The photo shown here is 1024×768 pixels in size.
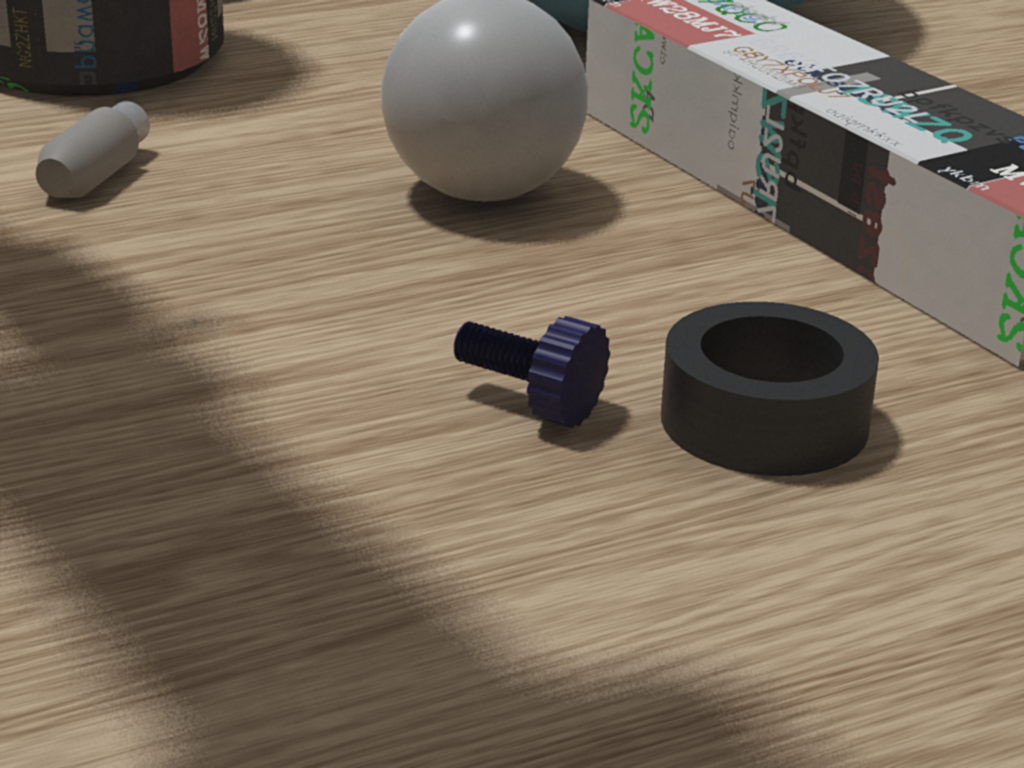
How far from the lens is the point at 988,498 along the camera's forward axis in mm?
404

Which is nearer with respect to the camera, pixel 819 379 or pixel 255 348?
pixel 819 379

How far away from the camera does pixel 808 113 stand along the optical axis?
1.650 feet

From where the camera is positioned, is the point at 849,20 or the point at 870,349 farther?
the point at 849,20

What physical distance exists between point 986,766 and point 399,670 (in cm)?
10.6

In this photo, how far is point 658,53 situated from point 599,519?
210 millimetres

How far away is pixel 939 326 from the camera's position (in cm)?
47.5

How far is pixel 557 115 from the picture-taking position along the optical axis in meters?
0.509

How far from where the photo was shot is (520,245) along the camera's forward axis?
51.2cm

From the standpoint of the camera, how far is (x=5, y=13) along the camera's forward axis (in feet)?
1.931

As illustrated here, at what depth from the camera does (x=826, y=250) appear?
0.510m

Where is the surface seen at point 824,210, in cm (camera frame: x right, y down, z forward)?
(8.4, -4.7, 50.7)

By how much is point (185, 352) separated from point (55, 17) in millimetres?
181

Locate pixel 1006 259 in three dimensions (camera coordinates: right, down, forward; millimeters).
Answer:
(119, -30, 450)

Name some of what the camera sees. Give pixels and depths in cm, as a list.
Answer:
- plug [91, 150]: 52.6 cm

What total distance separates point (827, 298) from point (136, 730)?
23.2cm

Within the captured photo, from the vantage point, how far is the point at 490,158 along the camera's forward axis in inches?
19.98

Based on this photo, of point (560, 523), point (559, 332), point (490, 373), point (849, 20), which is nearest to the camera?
point (560, 523)
